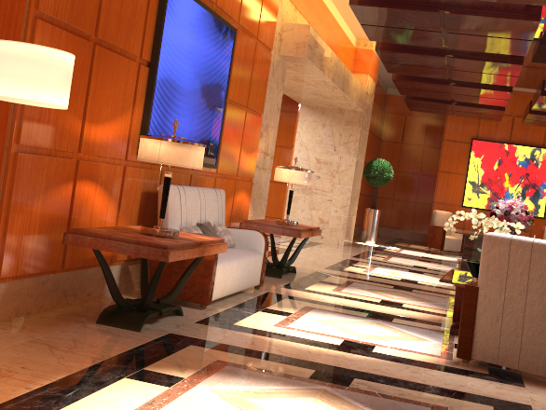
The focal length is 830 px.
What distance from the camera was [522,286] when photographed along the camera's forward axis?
18.5 feet

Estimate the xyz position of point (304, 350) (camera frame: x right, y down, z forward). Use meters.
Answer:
(0.21, 0.97, 5.54)

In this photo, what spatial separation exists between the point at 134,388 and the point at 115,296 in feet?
5.22

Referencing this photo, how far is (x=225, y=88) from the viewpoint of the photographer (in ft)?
27.5

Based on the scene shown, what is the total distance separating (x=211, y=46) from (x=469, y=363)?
3752 mm

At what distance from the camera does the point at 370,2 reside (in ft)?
31.7

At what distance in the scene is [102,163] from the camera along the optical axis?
5.96 meters

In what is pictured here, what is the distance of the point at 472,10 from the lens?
9.40 metres

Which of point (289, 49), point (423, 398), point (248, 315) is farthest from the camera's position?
point (289, 49)

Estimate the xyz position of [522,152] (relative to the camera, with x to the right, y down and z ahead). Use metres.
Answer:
(6.12, -1.30, 20.42)

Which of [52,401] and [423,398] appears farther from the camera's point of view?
[423,398]

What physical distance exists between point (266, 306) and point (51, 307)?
2.18 metres

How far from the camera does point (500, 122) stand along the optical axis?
67.6 feet

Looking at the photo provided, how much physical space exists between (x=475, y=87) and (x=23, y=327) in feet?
38.3

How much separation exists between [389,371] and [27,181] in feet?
8.41

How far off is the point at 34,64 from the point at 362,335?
427cm

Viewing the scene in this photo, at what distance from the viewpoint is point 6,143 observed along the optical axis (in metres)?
4.78

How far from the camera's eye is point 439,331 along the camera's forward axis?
7.30 m

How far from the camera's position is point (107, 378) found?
13.5 feet

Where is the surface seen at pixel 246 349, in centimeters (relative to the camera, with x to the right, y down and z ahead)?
(-17, 93, 529)

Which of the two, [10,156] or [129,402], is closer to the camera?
[129,402]

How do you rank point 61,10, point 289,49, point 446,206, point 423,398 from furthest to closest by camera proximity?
point 446,206
point 289,49
point 61,10
point 423,398

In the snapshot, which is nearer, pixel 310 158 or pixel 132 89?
pixel 132 89
